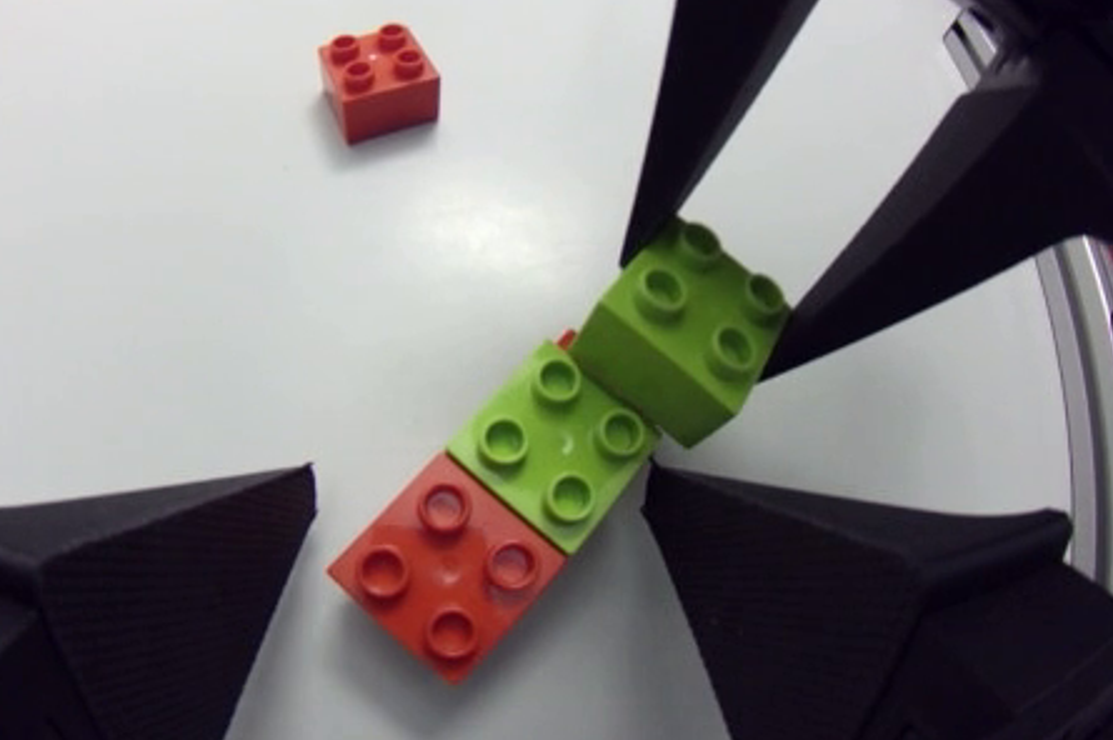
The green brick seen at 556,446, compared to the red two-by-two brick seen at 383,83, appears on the right side in the image.
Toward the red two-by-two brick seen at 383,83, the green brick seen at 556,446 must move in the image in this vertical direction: up.
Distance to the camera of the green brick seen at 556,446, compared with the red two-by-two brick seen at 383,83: closer.
